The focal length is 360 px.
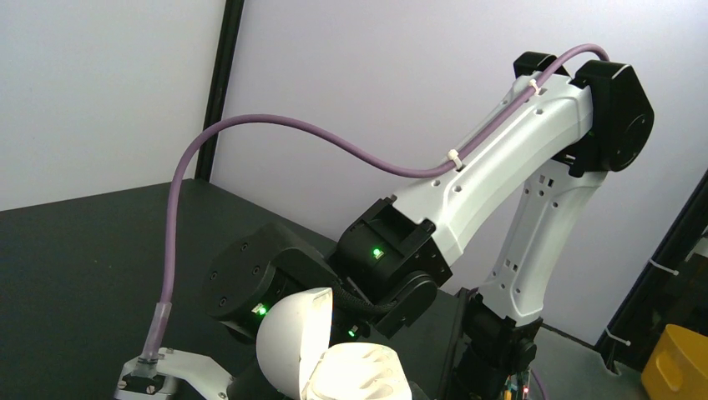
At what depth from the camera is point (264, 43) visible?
85.4cm

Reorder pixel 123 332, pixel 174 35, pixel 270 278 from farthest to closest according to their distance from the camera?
1. pixel 174 35
2. pixel 123 332
3. pixel 270 278

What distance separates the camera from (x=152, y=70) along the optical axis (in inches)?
28.85

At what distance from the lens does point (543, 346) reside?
679mm

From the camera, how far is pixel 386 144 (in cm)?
80.0

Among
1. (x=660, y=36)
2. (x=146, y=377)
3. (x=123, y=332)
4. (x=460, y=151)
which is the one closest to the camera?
(x=146, y=377)

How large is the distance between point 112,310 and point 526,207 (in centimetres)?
50.8

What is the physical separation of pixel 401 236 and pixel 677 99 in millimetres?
648

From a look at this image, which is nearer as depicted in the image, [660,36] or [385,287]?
[385,287]

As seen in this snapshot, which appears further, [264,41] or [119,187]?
[264,41]

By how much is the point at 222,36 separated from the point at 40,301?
671 millimetres

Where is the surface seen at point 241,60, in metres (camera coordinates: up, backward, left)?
(0.348, -0.882, 0.281)

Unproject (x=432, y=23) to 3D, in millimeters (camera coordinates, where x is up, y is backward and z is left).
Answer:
(358, -721, -151)

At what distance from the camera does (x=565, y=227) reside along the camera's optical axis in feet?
1.245

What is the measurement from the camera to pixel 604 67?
0.283 metres

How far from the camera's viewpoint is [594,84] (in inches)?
11.28

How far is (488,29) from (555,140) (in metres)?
0.488

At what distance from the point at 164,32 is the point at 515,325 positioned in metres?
0.807

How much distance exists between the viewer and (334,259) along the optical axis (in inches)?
11.61

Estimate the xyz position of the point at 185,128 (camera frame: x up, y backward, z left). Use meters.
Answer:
(0.180, -0.876, 0.415)

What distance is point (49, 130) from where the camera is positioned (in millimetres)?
605

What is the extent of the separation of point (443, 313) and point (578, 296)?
28.7 cm
